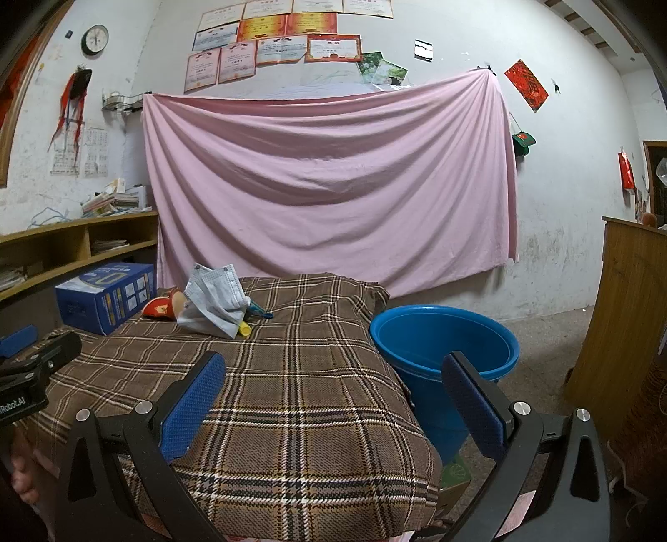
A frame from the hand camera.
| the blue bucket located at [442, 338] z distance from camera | 50.8 centimeters |
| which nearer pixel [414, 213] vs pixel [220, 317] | Pixel [220, 317] |
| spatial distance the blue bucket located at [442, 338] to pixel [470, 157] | 98.0 centimeters |
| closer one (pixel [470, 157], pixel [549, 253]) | Pixel [470, 157] |
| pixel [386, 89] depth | 98.0 centimeters |
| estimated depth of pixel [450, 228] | 109.2 centimeters |
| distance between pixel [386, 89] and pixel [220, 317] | 124.9 centimeters |
